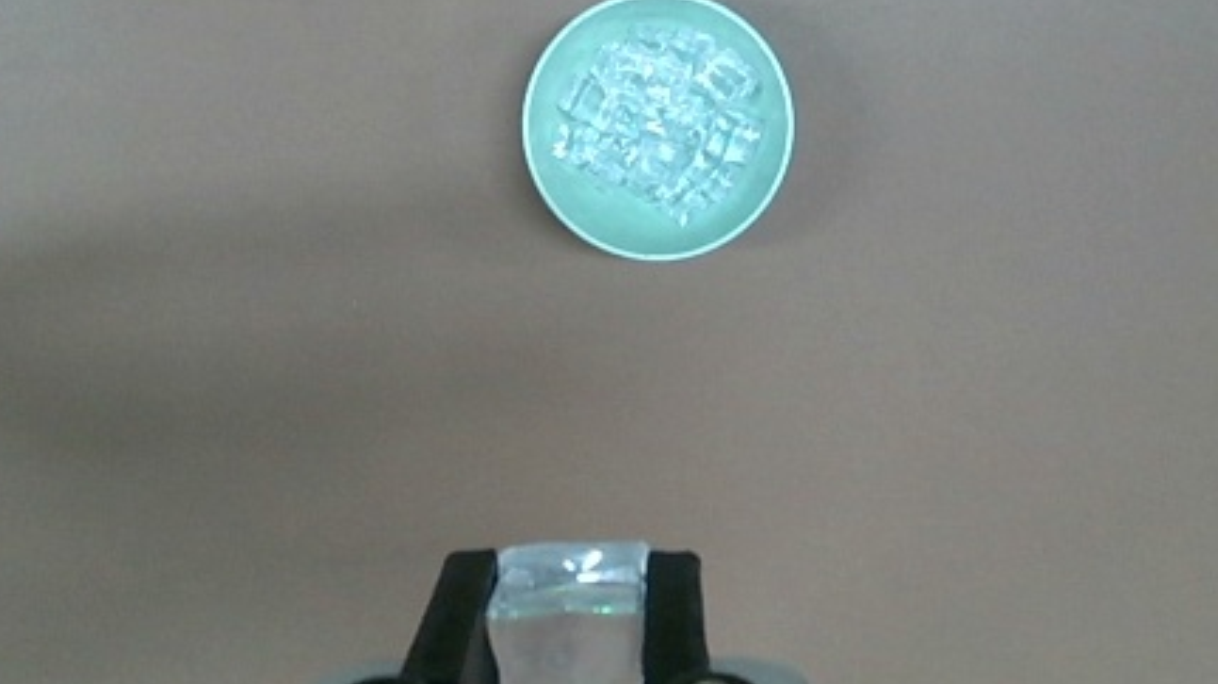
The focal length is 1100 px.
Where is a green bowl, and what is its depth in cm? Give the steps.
Location: (609, 216)
Edges: (524, 125), (792, 125)
Span in the image = 792 − 524 = 268 px
Actual span ≈ 13.5 cm
Depth = focal length × actual span / span in the image = 1100 × 13.5 / 268 = 55.4 cm
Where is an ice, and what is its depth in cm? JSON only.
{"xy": [563, 617], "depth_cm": 14.9}
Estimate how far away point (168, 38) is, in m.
0.591
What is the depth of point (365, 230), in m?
0.608
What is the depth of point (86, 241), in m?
0.611
